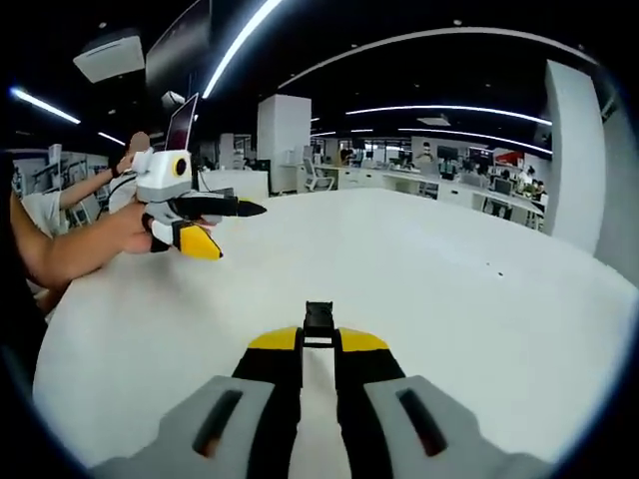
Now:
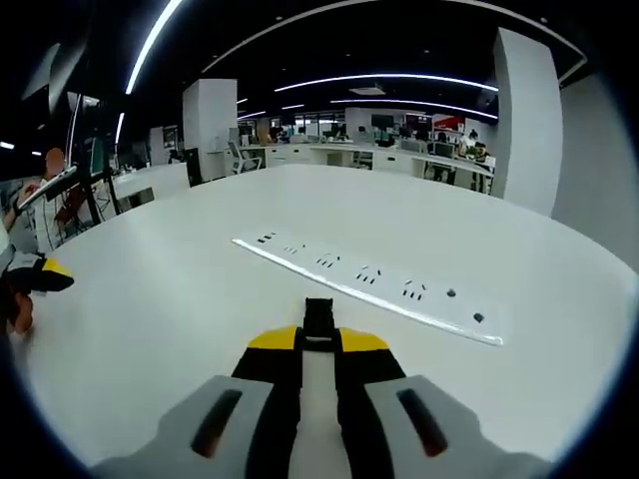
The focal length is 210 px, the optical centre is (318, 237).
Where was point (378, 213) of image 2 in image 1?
[449, 229]
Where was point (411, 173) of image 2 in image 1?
[471, 207]
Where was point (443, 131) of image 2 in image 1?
[505, 167]
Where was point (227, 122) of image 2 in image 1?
[301, 139]
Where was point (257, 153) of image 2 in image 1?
[329, 172]
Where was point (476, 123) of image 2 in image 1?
[535, 159]
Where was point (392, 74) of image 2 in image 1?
[457, 106]
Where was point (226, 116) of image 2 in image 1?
[300, 133]
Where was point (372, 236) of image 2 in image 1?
[447, 239]
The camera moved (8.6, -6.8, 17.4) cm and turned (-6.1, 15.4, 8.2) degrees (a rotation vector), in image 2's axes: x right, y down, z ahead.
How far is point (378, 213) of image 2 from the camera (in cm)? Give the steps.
In image 1: (449, 229)
Lens distortion: too large to triangulate
Depth: about 34.6 cm
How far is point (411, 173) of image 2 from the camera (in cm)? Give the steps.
In image 1: (471, 207)
Lens distortion: too large to triangulate
Depth: about 189.5 cm
